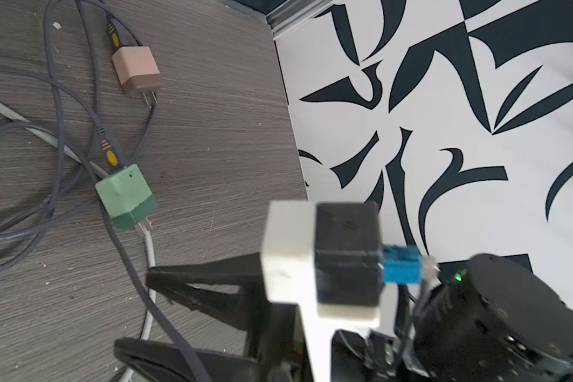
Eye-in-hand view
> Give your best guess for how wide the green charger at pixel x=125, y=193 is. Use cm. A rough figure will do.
Around 4 centimetres, I'd say.
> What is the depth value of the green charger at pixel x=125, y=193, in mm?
Close to 343 millimetres.
